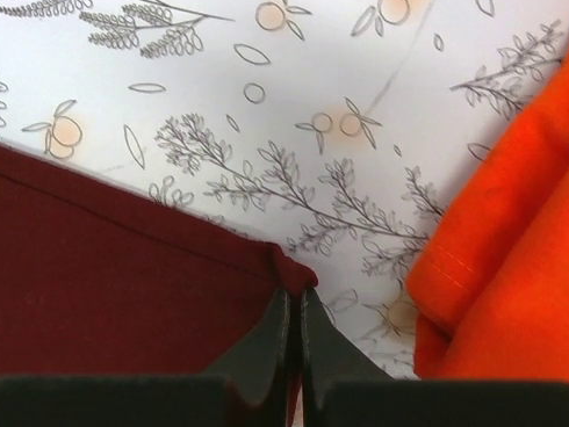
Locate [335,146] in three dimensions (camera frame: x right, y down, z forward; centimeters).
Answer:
(1.6, -2.1, 14.6)

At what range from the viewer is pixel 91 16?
141 millimetres

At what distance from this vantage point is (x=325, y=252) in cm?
15.2

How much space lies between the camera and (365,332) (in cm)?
15.6

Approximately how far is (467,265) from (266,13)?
96 mm

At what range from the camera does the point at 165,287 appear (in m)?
0.151

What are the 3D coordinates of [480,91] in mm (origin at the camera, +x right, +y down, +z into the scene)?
(61, -38, 141)

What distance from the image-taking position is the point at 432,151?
5.70 inches

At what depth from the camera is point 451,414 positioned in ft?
0.102

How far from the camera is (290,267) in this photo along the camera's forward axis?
15.0 centimetres

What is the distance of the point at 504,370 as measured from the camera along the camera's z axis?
0.397 feet

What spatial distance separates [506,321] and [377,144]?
2.55 inches

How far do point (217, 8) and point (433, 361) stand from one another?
123 mm

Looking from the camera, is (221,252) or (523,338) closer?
(523,338)

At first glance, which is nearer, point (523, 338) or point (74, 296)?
point (523, 338)

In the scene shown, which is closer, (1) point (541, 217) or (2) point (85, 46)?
(1) point (541, 217)

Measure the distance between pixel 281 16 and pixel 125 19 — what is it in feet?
0.153

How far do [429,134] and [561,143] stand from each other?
3.7 centimetres

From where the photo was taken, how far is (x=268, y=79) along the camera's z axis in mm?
143

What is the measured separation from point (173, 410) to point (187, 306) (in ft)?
0.405

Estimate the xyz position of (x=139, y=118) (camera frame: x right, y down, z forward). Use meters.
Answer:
(-0.045, -0.029, 0.146)
